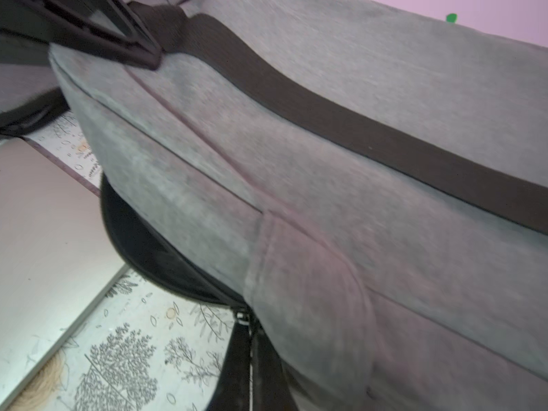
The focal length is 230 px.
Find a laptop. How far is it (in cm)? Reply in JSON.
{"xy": [24, 264], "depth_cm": 19.4}
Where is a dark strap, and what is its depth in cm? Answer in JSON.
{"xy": [287, 101], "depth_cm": 13.0}
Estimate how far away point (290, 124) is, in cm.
12.6
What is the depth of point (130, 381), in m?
0.17
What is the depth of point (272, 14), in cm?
17.6
